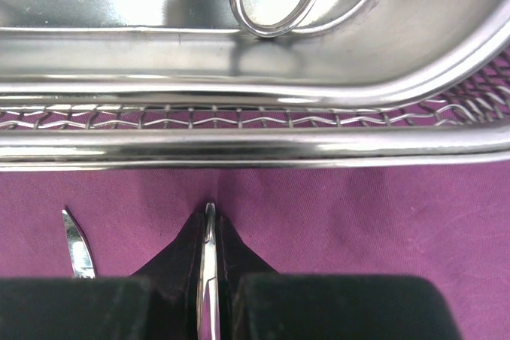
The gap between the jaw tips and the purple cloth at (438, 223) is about 111 mm.
